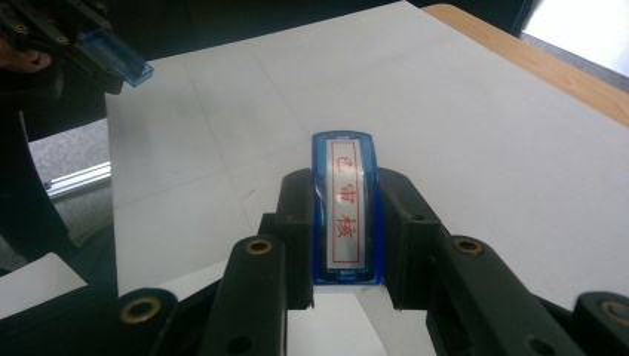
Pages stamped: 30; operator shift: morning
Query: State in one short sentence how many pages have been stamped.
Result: 30 pages have been stamped.
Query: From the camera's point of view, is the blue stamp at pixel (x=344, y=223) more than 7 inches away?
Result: No.
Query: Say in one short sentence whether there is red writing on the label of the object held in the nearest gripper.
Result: Yes, the label on the held object has red writing.
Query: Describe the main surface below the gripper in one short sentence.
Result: It is a flat tabletop with a large white covering.
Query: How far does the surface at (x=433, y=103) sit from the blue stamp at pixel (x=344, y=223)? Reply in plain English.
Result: Somewhere around 12.8 inches.
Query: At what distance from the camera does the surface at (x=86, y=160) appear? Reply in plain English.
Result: 50.5 inches.
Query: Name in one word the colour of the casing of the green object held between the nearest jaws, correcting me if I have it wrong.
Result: Blue
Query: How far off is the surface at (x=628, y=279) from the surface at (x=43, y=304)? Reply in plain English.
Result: Roughly 17.2 inches.
